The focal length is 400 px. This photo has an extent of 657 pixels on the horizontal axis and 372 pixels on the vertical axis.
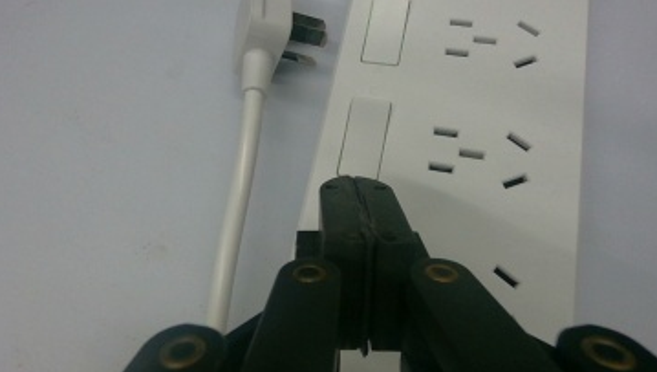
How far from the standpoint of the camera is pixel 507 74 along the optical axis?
0.461ft

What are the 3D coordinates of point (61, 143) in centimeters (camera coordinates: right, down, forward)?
(-12.3, -1.9, 17.9)

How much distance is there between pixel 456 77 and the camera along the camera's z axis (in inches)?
5.59

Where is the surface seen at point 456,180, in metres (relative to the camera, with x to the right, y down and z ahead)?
(0.041, -0.002, 0.128)

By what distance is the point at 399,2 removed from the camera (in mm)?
154

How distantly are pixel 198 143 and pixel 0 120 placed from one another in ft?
0.341

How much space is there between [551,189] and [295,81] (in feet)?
0.358

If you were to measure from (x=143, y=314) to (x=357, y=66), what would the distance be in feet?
0.405

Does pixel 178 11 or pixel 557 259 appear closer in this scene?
pixel 557 259

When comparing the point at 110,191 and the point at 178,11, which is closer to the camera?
the point at 110,191

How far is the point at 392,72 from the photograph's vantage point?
5.70 inches

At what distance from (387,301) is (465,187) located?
0.064 metres

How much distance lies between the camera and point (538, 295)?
116mm

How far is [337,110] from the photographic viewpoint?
0.141 metres

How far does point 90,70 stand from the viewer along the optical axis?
0.190 metres

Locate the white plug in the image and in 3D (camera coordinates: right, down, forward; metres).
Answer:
(264,10), at (-0.024, -0.065, 0.146)

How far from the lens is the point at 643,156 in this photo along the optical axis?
14.9 centimetres

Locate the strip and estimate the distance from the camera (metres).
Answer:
(480,132), 0.134 metres
